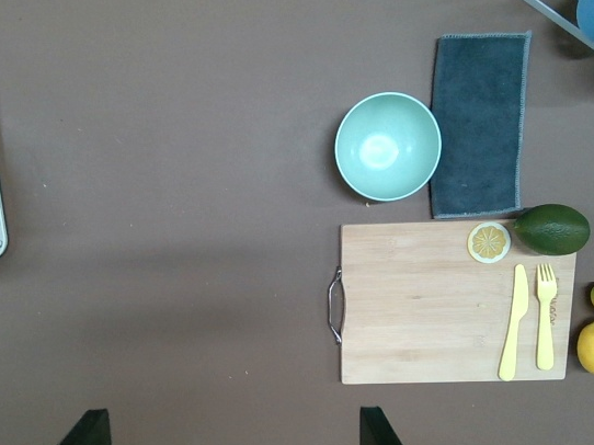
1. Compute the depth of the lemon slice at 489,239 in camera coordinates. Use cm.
about 58.7 cm
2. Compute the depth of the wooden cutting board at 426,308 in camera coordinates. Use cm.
about 60.8 cm
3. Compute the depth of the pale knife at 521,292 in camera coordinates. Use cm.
about 59.9 cm
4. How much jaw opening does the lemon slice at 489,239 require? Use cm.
about 5.7 cm
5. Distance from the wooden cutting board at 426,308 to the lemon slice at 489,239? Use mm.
about 128 mm
